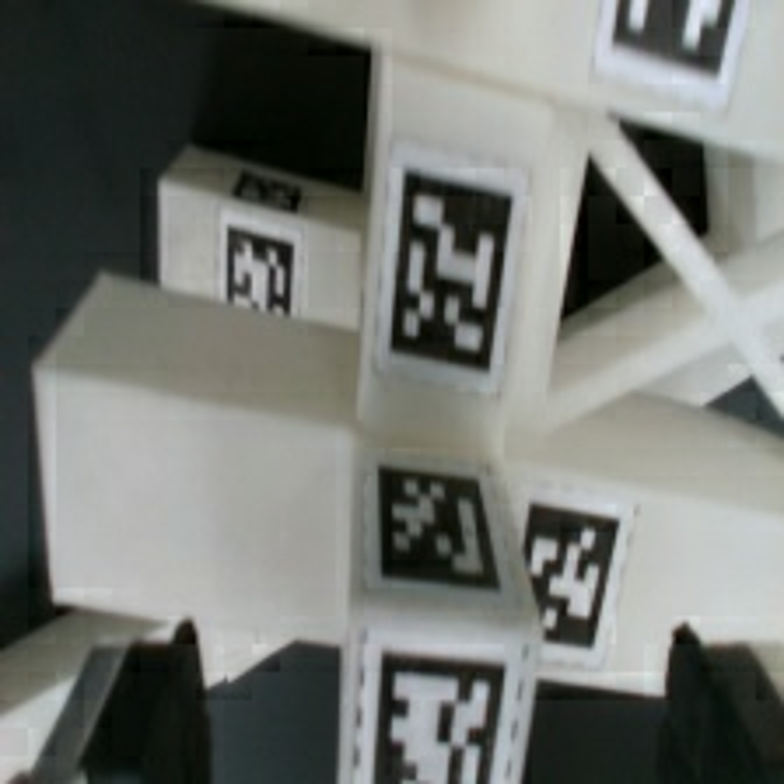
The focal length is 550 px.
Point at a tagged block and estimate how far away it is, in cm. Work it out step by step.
Pixel: (446, 631)
Edge pixels: (351, 617), (536, 631)
Size in pixels = sqrt((536 - 351)**2 + (631 - 617)**2) = 186 px
Actual size ~ 2.8 cm
Distance from the camera = focal length * actual size / size in pixels = 550 * 2.8 / 186 = 8.3 cm
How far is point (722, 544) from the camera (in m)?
0.119
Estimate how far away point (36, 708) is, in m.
0.199
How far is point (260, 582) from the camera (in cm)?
11.3
